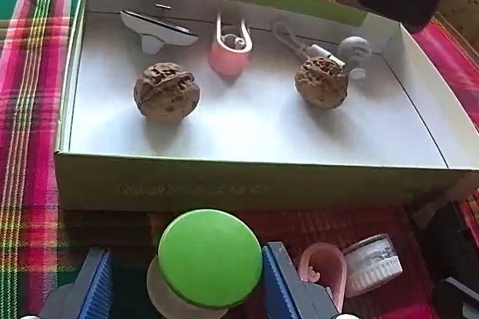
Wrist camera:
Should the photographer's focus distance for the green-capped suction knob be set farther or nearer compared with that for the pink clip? Nearer.
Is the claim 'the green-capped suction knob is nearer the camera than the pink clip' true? Yes.
